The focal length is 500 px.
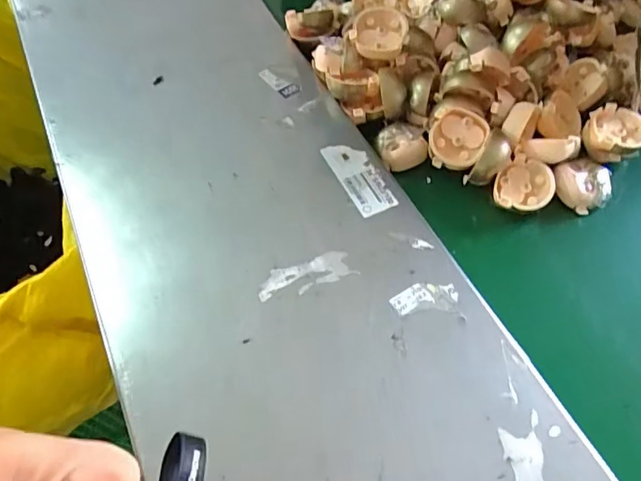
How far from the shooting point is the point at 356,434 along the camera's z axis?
0.30 meters

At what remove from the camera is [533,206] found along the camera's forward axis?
395 mm

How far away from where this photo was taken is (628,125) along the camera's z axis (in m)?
0.42

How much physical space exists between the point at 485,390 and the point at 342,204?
0.17m

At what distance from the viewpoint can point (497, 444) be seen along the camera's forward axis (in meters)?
0.29

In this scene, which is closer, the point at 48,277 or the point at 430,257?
the point at 430,257

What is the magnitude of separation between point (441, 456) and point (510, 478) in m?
0.04

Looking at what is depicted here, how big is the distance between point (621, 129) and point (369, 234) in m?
0.24

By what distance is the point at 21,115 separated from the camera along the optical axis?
2.867 ft

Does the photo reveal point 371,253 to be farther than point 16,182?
No

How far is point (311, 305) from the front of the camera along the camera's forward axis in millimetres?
351

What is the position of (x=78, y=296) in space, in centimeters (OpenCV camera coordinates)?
(-21.0, 4.9, 45.7)

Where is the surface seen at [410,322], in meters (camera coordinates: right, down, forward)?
(0.062, 0.056, 0.338)

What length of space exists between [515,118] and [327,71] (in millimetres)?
173

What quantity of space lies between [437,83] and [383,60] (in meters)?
0.05

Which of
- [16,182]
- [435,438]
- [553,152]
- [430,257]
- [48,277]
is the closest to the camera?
[435,438]

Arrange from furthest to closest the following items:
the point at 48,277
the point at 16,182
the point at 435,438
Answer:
the point at 16,182, the point at 48,277, the point at 435,438

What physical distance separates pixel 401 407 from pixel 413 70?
305 mm

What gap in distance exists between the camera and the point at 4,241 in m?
0.82

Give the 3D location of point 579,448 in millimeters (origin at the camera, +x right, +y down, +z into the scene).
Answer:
(154, 124, 288)

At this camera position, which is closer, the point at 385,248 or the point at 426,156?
the point at 385,248

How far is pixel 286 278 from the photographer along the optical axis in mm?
360

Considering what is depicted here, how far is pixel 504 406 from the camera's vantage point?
301 millimetres
